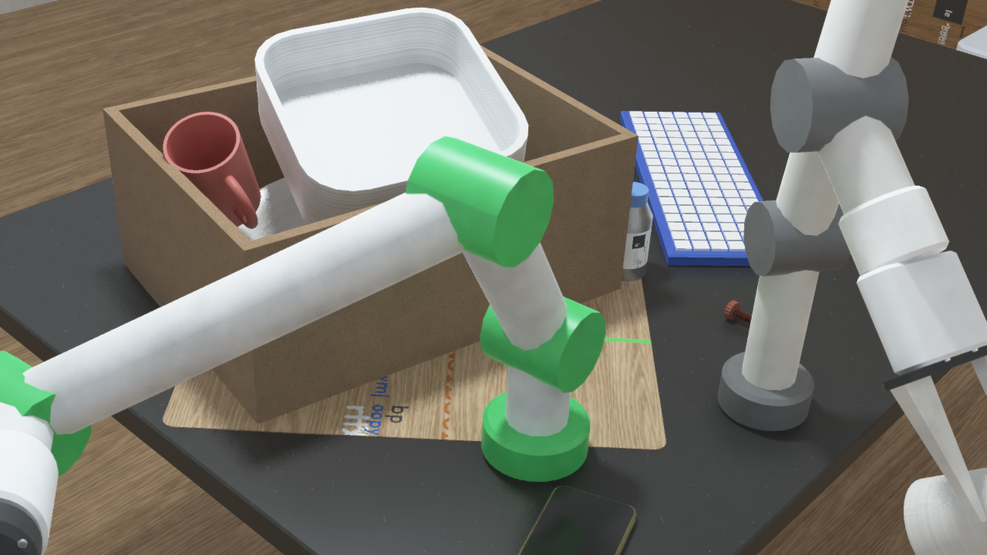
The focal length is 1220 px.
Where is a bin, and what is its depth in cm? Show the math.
Location: (377, 105)
Opposite edges: (267, 136), (495, 70)
Size in pixels = √((495 − 267)² + (136 − 70)²) = 237 px
Real size ≈ 22.0 cm
Depth = focal length × real size / size in pixels = 1220 × 22.0 / 237 = 113.2 cm
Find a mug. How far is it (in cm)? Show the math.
Location: (207, 150)
Opposite edges: (178, 121), (260, 198)
Size in pixels = √((260 − 178)² + (198 − 121)²) = 112 px
Real size ≈ 10.0 cm
Depth = focal length × real size / size in pixels = 1220 × 10.0 / 112 = 108.9 cm
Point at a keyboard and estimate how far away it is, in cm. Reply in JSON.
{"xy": [693, 186], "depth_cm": 138.7}
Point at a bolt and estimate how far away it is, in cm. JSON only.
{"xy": [736, 311], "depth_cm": 118.0}
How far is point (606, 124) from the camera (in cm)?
115.3
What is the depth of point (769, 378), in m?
1.031
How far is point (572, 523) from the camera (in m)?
0.928
